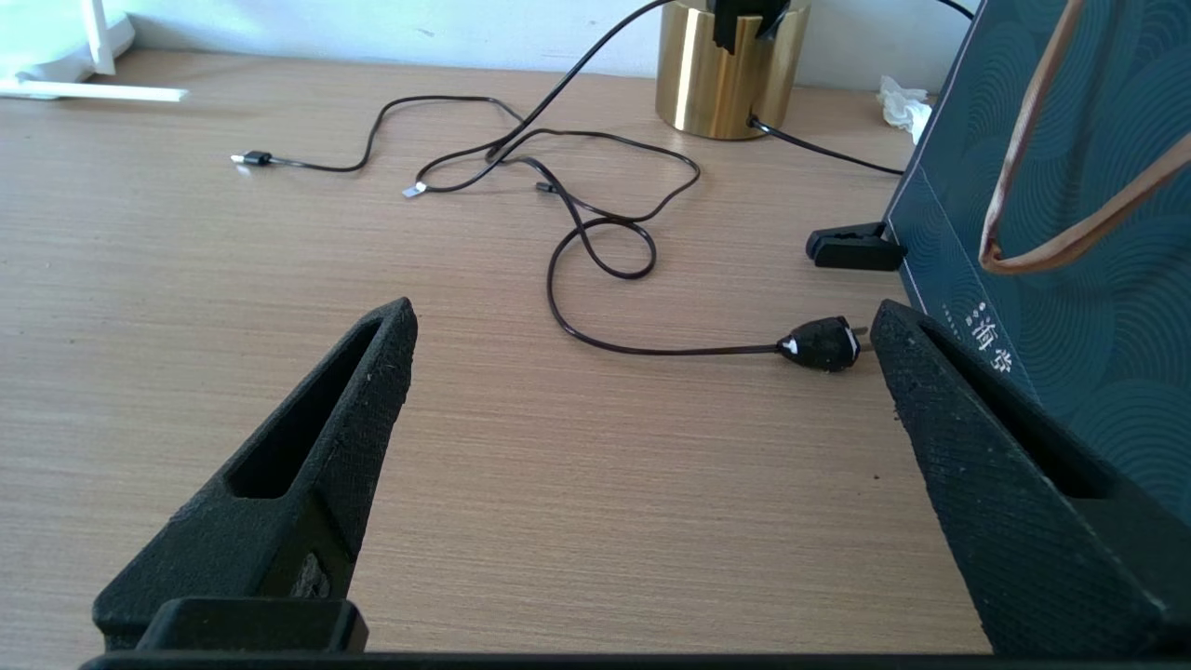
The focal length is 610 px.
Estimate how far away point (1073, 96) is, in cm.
27.4
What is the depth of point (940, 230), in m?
0.380
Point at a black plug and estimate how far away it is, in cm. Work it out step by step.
Location: (821, 345)
Edge pixels: (791, 331), (859, 352)
Apparent size = sqrt((859 - 791)^2 + (352 - 331)^2) = 71 px
Physical size ≈ 4.1 cm
Distance = focal length * physical size / apparent size = 610 * 4.1 / 71 = 35.2 cm
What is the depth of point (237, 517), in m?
0.072
